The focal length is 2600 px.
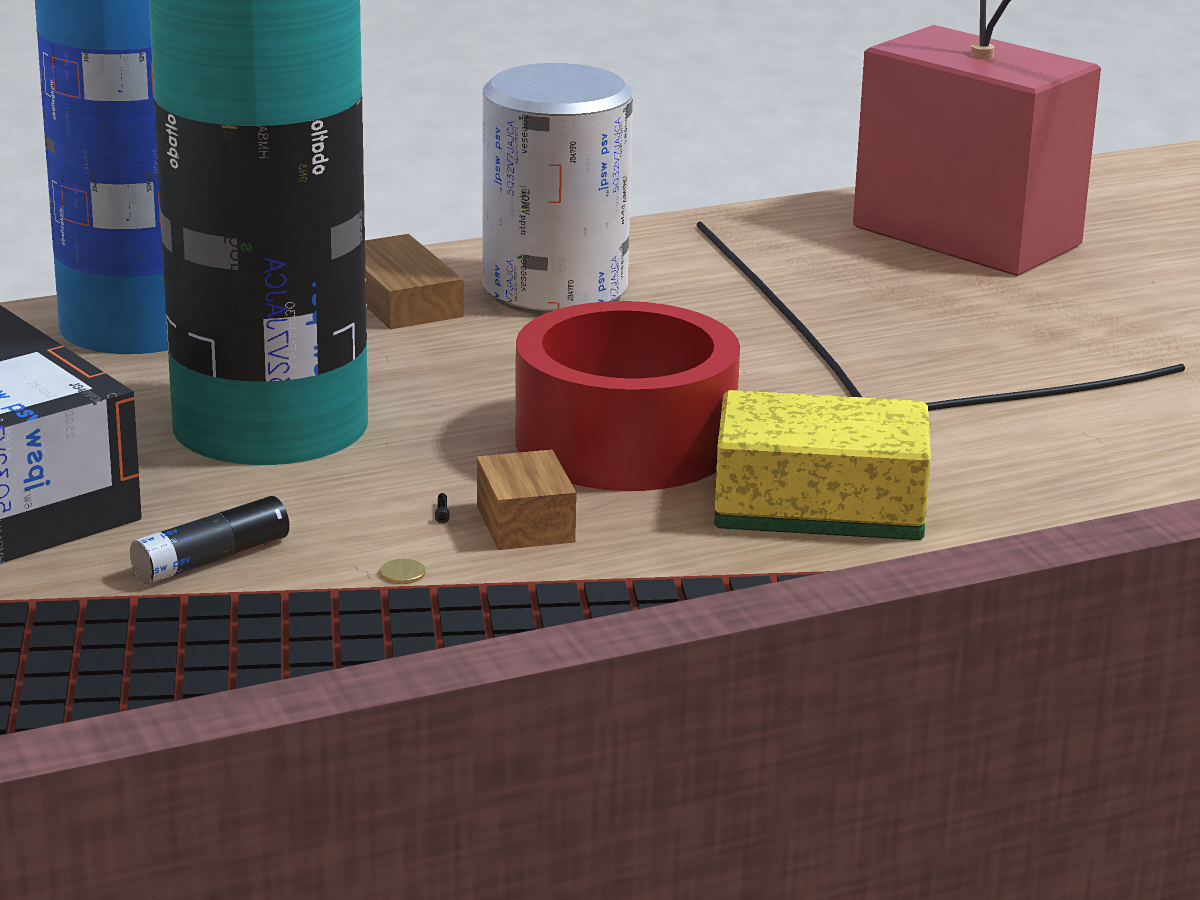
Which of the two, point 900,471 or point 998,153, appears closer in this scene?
point 900,471

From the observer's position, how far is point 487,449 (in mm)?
1155

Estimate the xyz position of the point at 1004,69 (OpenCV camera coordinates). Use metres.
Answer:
(0.209, -0.197, 1.343)

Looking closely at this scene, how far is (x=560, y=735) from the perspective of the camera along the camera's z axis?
646mm

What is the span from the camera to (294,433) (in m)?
1.132

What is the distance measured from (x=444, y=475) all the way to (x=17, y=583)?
0.195m

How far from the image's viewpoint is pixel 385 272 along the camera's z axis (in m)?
1.289

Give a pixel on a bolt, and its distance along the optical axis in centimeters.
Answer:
[442,509], 108.7 centimeters

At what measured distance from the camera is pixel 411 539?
1075 mm

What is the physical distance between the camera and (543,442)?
1128mm

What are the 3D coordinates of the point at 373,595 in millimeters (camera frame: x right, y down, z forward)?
(-87, 56, 996)

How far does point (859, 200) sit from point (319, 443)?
0.399 m

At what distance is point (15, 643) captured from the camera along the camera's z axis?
957 millimetres

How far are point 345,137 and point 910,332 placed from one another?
0.332m

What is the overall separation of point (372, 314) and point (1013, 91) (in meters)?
0.344

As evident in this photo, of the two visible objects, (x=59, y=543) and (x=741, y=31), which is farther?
(x=741, y=31)

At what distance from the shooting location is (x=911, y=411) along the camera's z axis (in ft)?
3.628
